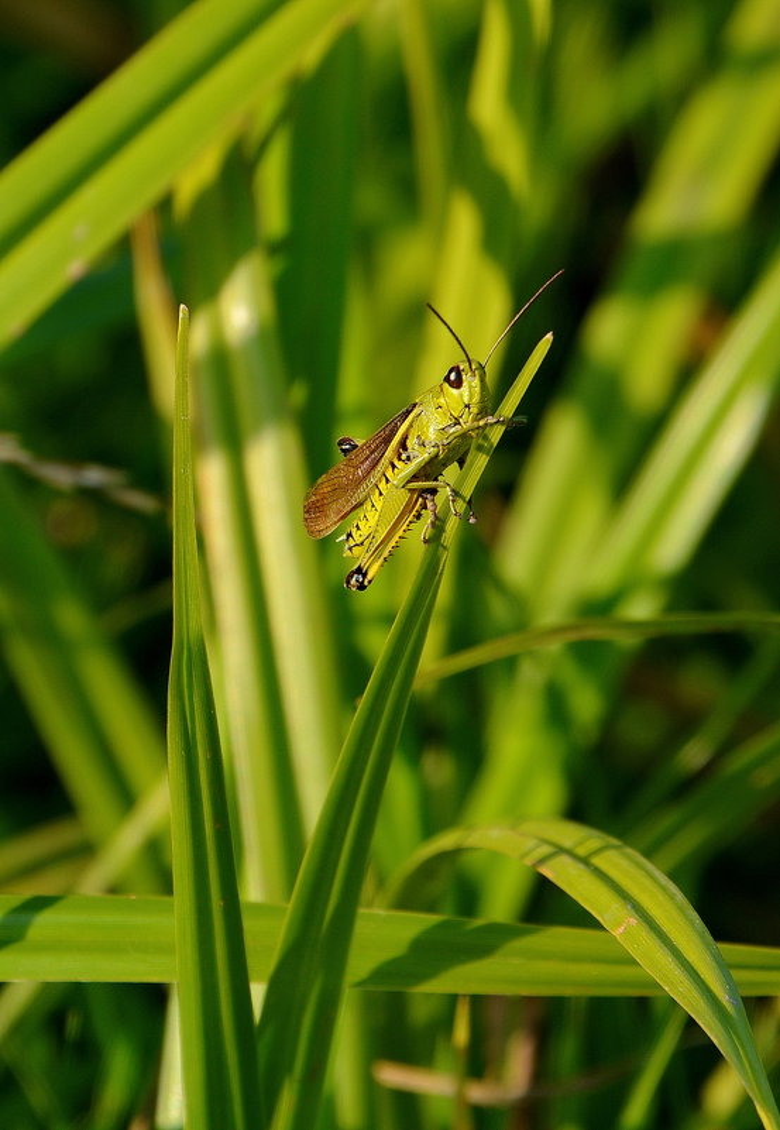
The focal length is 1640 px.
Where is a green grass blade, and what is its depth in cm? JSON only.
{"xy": [202, 834], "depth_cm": 17.7}
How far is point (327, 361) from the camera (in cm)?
25.5
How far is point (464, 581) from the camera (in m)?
0.281
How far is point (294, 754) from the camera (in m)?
0.233
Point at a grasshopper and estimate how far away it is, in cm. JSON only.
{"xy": [405, 466], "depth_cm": 23.1}
